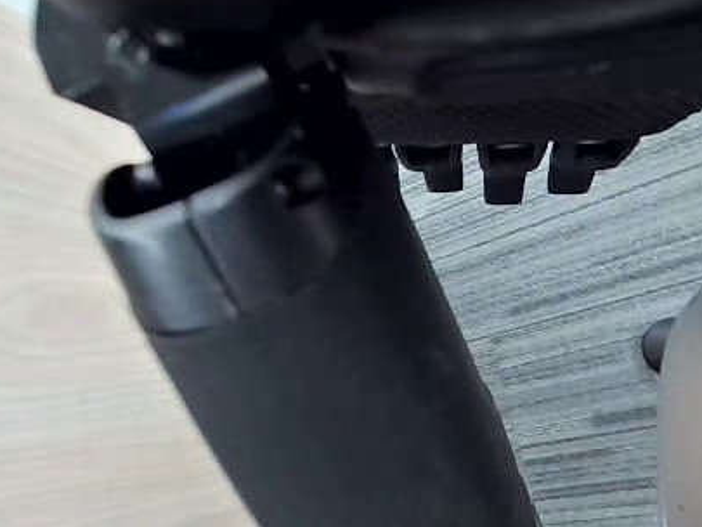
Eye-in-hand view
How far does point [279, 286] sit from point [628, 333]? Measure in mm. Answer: Roughly 602 millimeters
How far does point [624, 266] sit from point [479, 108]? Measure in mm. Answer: Roughly 588 millimeters
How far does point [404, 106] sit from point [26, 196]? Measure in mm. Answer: Roughly 337 millimeters
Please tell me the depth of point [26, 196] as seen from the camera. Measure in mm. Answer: Roughly 335 millimeters
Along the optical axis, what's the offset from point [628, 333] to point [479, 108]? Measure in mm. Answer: Roughly -494 millimeters
